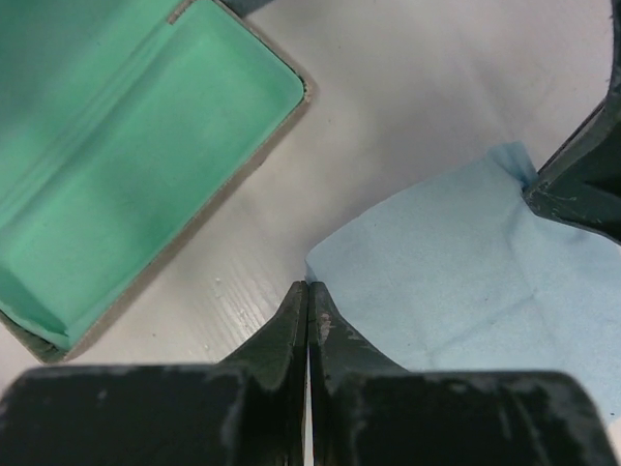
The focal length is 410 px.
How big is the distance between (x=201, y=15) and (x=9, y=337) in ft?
0.556

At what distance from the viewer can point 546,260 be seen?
16.9 centimetres

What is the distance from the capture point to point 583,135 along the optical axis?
3.81 inches

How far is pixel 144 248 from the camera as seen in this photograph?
0.597ft

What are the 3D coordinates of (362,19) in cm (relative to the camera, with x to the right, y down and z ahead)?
(2.4, -9.6, 18.2)

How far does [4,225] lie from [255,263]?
111 millimetres

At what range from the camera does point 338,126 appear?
0.594 feet

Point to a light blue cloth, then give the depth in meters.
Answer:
(464, 291), 0.174 meters

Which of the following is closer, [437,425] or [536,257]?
[437,425]

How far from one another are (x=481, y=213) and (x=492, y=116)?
44 mm

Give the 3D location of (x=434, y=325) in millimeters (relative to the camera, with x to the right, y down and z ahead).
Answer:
(54, 40, 175)

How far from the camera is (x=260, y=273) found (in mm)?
181

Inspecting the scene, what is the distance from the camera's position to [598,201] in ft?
0.389

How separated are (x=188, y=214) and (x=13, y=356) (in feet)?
0.349

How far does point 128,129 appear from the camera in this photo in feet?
0.601

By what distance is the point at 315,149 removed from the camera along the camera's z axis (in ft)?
0.595
